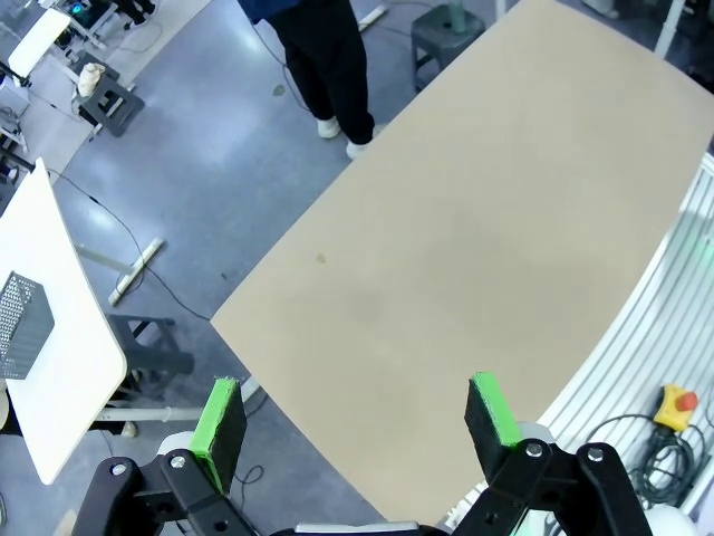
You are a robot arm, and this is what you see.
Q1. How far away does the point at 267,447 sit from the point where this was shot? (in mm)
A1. Its depth is about 1626 mm.

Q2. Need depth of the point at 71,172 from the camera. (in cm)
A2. About 264.5 cm from the camera.

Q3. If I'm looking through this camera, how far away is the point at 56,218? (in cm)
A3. Depth: 112.3 cm.

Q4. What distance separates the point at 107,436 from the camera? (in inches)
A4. 73.7 in, roughly.

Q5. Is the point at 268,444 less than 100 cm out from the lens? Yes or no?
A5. No.

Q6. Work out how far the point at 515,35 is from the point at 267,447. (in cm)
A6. Roughly 174.4 cm.

